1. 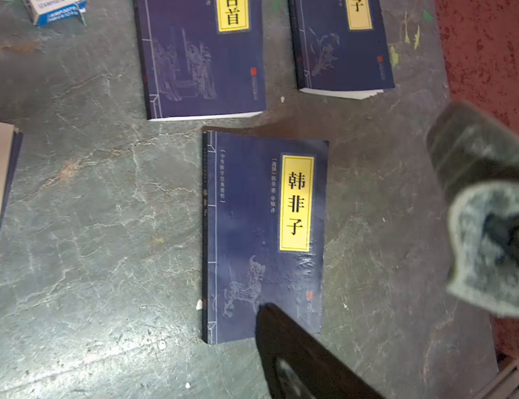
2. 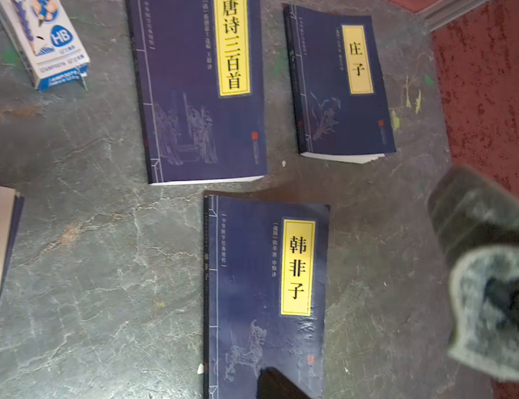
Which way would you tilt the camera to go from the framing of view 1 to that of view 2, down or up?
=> Up.
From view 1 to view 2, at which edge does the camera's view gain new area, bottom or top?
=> Top.
